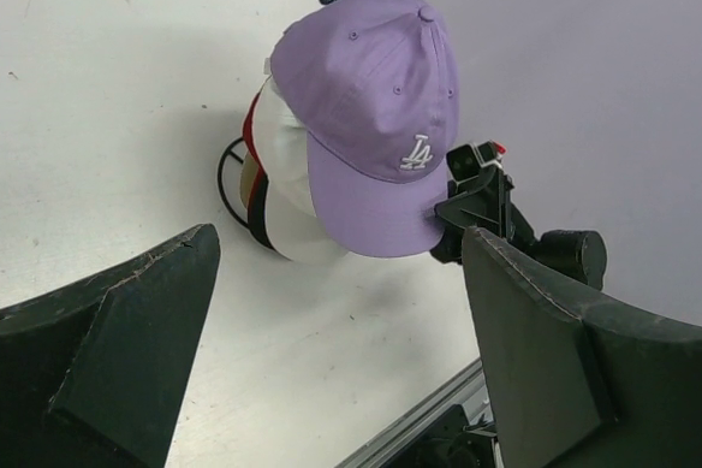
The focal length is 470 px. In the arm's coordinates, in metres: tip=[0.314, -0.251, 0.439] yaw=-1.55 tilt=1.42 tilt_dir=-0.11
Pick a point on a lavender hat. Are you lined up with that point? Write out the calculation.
Lavender hat: pixel (366, 71)
Going straight down, the gripper lands at: (64, 361)
Offset right in the image ≈ 0.113 m
Offset up in the image ≈ 0.209 m
Image right, in the arm's axes = (cos(yaw), sin(yaw)) = (cos(-1.55), sin(-1.55)) = (0.021, -1.000)
Image up, in the arm's axes = (-sin(yaw), cos(yaw)) = (1.000, 0.021)
Move = offset right · image right + offset up · image up = 0.113 · (0.021, -1.000) + 0.209 · (1.000, 0.021) = (0.211, -0.109) m
Goal = tip + move = (0.314, -0.251) + (0.211, -0.109) = (0.525, -0.360) m
Distance to move = √(0.211² + (-0.109)²) = 0.237 m
Lined up (within 0.02 m)? 0.237 ≥ 0.02, so no
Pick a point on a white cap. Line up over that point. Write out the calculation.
White cap: pixel (298, 236)
Going straight down, the gripper lands at: (64, 361)
Offset right in the image ≈ 0.190 m
Offset up in the image ≈ 0.146 m
Image right, in the arm's axes = (cos(yaw), sin(yaw)) = (cos(-1.55), sin(-1.55)) = (0.021, -1.000)
Image up, in the arm's axes = (-sin(yaw), cos(yaw)) = (1.000, 0.021)
Move = offset right · image right + offset up · image up = 0.190 · (0.021, -1.000) + 0.146 · (1.000, 0.021) = (0.150, -0.187) m
Goal = tip + move = (0.314, -0.251) + (0.150, -0.187) = (0.464, -0.438) m
Distance to move = √(0.150² + (-0.187)²) = 0.240 m
Lined up before the move (within 0.02 m)? 0.240 ≥ 0.02, so no
